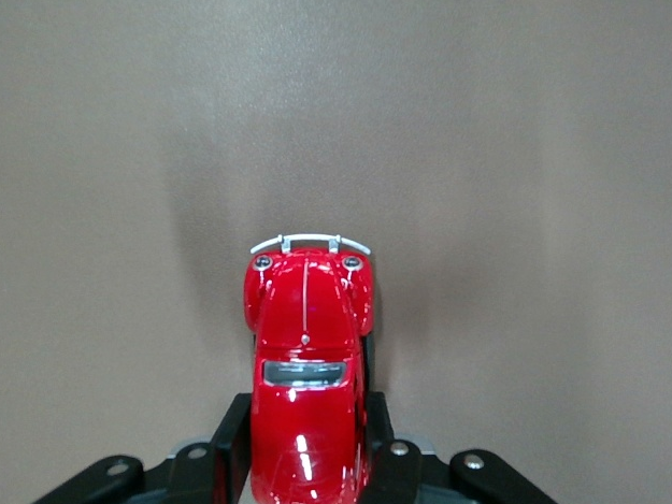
| range the red beetle toy at x=306, y=372 to the spot at x=261, y=427 (centimeters) | 2.2 |
| range the spot at x=209, y=173 to the spot at x=128, y=333 (centimeters) | 7.3 |
| range the spot at x=241, y=393 to the spot at x=301, y=440 (centimeters) | 4.2 |
| range the spot at x=377, y=241 to the spot at x=554, y=377 (centimeters) | 8.8 |
